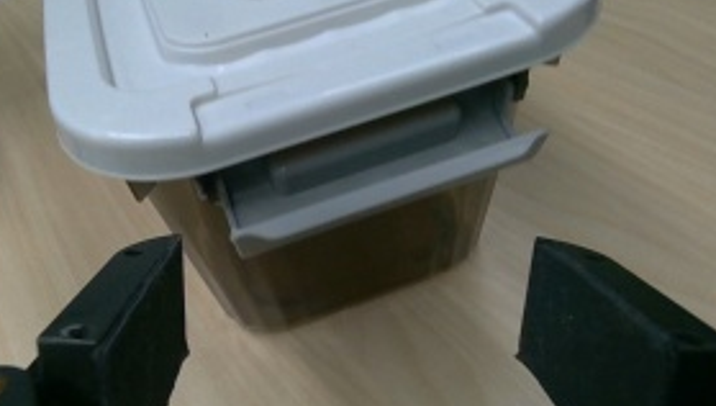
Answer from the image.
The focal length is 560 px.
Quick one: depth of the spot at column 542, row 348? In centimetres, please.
9.8 cm

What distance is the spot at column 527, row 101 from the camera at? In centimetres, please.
34.6 cm

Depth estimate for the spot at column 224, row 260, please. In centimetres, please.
19.5 cm

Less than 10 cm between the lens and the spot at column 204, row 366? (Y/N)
N

